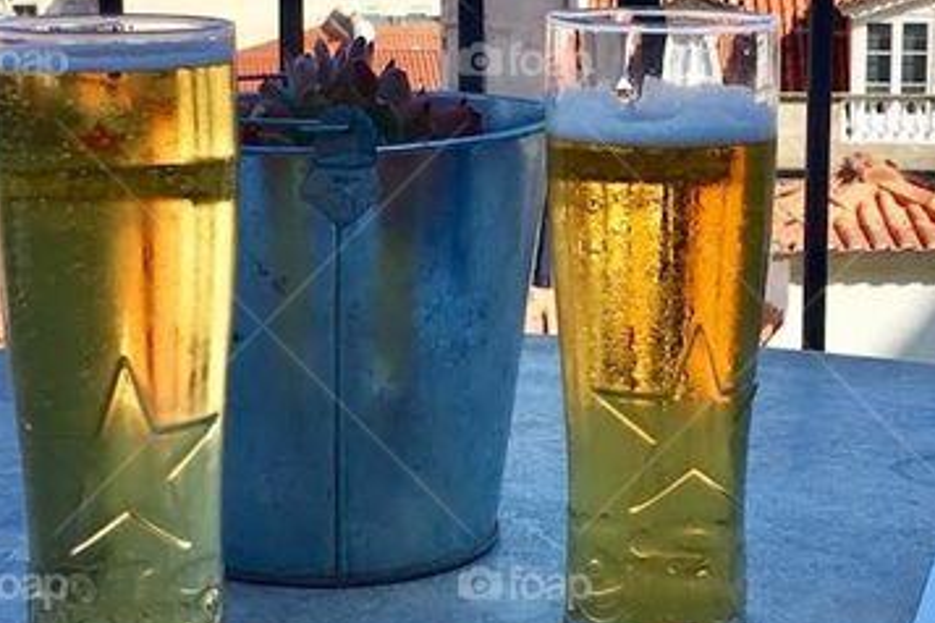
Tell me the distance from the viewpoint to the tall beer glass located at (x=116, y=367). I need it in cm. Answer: 74.0 cm
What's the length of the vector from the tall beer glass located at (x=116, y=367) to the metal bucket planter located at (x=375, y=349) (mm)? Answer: 127 mm
